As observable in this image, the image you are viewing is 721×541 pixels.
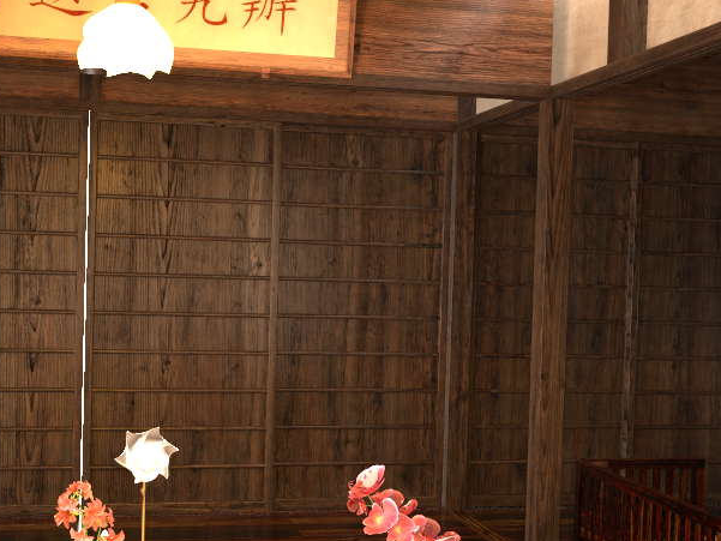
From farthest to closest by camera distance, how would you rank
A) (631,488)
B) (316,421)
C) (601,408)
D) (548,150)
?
(601,408) → (316,421) → (548,150) → (631,488)

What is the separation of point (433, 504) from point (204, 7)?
2.93 meters

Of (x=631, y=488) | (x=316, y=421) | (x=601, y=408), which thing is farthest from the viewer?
(x=601, y=408)

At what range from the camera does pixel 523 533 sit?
5.20 m

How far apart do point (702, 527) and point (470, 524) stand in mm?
1913

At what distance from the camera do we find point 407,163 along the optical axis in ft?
18.5

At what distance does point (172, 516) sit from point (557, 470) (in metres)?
1.95

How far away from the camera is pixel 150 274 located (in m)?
5.25

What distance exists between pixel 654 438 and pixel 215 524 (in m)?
2.50

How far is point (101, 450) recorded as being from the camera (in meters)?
5.21

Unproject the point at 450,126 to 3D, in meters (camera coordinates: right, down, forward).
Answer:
(0.47, -0.75, 5.62)

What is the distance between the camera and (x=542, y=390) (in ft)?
14.8

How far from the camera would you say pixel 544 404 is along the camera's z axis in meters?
4.51

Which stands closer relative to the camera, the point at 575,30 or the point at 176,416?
the point at 575,30

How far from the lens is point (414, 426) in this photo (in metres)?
5.64

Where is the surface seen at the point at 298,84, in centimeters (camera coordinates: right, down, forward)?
(-25, -75, 430)

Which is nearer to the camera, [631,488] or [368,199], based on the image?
[631,488]

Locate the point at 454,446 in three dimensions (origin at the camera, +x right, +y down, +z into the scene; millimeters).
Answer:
(494, 934, 5640)

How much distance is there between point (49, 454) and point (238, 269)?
1.31 m

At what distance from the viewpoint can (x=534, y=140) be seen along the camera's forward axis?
5790 mm

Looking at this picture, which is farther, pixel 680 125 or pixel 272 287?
pixel 680 125

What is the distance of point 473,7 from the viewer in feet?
14.5

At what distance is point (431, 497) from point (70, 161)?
101 inches
